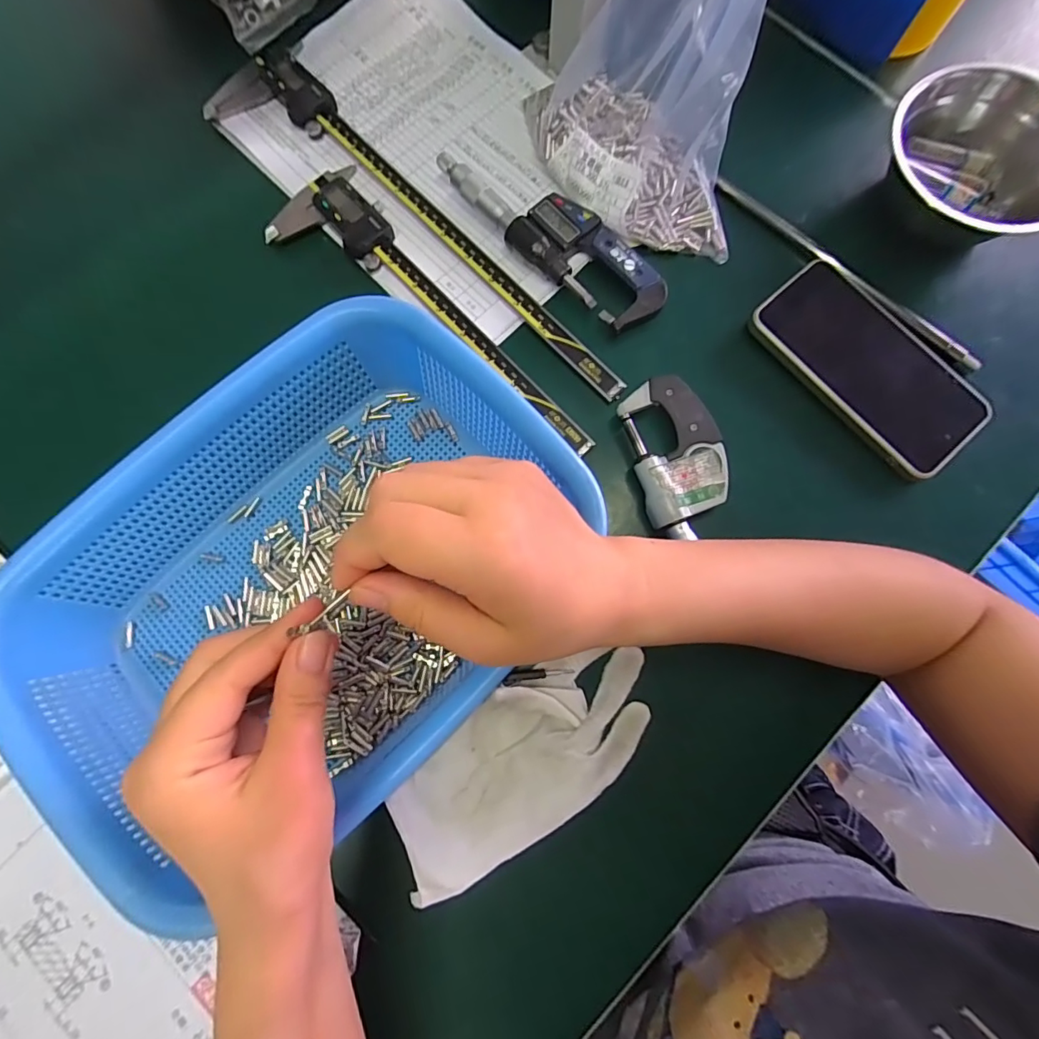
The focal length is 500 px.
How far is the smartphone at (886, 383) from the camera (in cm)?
34.3
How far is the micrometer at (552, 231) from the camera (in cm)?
35.8
